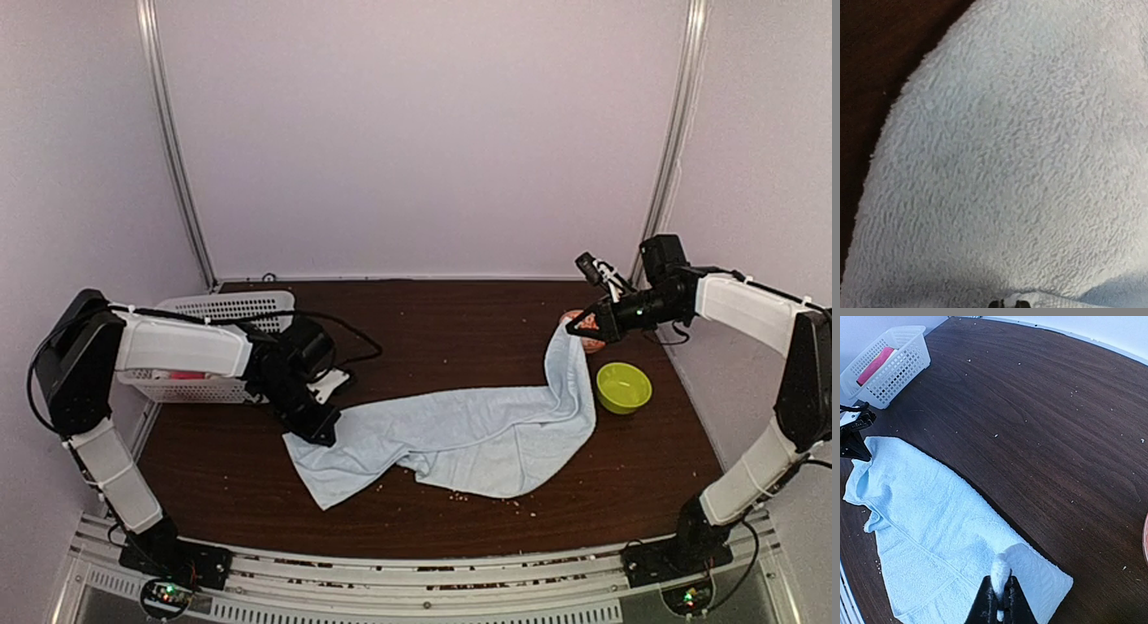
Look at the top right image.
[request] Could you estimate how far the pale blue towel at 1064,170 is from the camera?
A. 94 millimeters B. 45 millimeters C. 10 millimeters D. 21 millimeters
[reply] A.
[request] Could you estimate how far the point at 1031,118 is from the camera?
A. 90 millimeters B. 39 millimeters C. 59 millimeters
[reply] A.
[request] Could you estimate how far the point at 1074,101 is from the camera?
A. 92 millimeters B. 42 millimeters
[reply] A.
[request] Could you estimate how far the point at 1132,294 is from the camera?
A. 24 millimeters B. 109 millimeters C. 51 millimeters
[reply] B.
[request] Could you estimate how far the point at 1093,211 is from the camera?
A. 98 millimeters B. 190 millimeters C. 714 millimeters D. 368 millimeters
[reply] A.
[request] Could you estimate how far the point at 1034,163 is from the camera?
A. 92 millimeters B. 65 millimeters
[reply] A.
